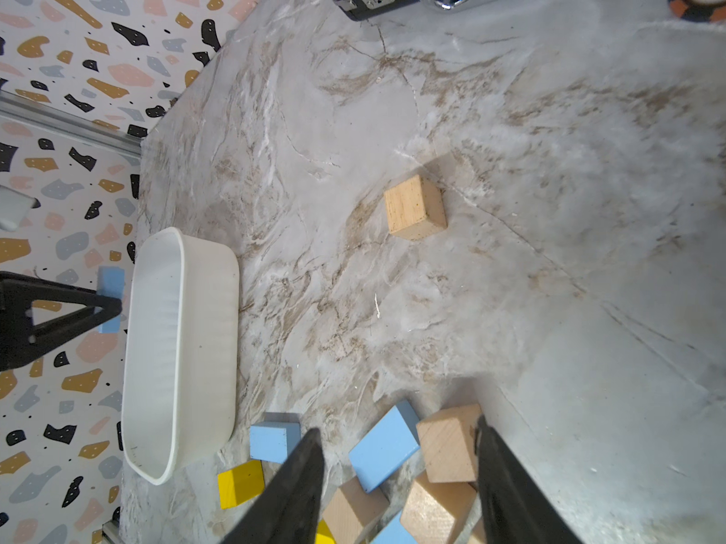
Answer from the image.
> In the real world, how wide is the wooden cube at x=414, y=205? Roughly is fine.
Just about 4 centimetres.
